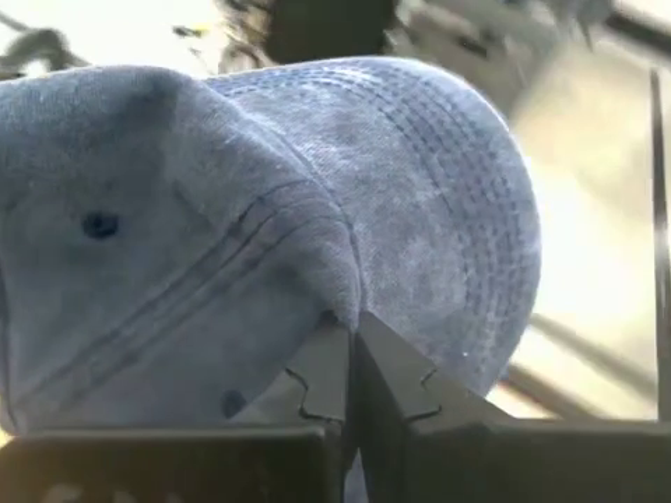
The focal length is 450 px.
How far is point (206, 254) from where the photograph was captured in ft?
0.34

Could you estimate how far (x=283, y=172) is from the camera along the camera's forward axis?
4.03 inches

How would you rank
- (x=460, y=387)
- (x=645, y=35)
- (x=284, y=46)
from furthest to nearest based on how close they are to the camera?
(x=645, y=35), (x=284, y=46), (x=460, y=387)

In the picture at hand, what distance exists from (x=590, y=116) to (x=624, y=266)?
1.44 m

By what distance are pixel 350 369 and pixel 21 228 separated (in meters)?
0.09

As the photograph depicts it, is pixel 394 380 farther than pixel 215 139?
No

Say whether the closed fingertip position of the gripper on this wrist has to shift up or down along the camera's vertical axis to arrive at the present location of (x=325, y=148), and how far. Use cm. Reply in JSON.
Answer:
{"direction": "up", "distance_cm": 4.5}

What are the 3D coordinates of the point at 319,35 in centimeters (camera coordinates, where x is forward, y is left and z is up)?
(224.3, 8.3, 107.1)

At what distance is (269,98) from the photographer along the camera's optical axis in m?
0.12

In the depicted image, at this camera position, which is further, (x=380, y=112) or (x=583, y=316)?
(x=583, y=316)

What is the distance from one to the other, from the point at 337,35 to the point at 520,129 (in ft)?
4.11

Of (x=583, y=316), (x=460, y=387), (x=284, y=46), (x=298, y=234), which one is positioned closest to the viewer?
(x=460, y=387)

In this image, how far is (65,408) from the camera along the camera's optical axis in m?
0.11

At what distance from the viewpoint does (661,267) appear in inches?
88.16

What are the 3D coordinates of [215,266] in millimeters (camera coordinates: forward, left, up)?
(103, 28, -3)

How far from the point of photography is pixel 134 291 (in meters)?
0.10

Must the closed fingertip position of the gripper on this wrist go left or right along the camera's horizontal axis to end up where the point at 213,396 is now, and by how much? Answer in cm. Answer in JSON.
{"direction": "left", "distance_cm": 3.3}

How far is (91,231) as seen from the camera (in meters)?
0.11

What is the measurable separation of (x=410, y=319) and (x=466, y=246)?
2.8 cm

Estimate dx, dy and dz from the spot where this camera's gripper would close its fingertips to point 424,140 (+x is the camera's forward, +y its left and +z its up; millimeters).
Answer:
(17, -21, 50)

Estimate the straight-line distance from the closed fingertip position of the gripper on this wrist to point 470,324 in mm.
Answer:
45

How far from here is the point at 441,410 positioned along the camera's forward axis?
6.3 centimetres

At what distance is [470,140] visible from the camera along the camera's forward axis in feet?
0.43

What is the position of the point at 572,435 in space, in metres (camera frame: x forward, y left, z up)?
(0.036, -0.018, -0.014)

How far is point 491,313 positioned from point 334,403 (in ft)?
0.29

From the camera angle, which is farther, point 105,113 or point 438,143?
point 438,143

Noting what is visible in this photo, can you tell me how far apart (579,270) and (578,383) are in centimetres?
60.8
